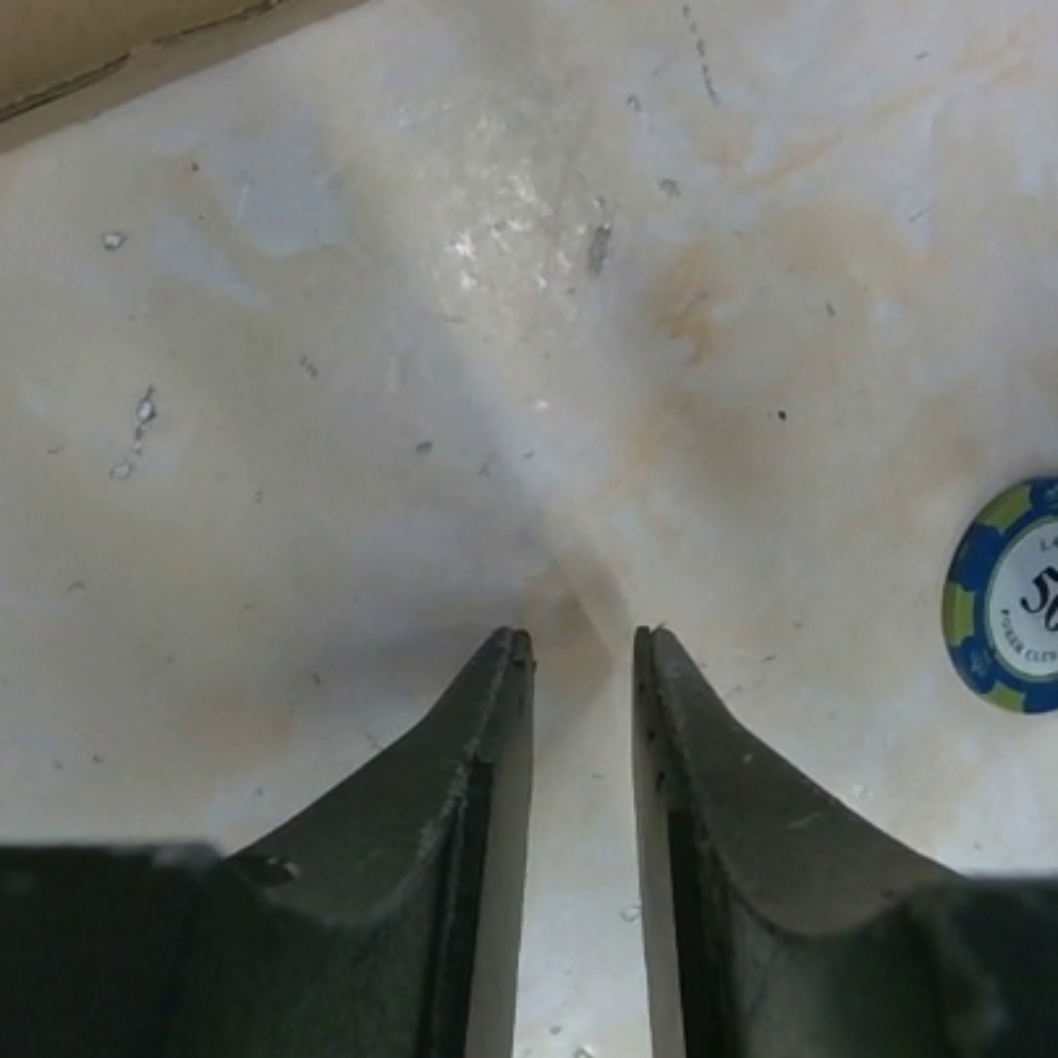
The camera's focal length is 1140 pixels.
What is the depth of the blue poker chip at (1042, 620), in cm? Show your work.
True size ≈ 4.0 cm
Endpoints: (1042, 477), (1042, 711)
Size in pixels = 711 - 477 = 234 px
Depth = focal length * true size / size in pixels = 1140 * 4.0 / 234 = 19.5 cm
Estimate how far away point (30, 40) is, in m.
0.12
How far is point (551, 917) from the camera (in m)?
0.16
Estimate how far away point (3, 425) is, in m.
0.13
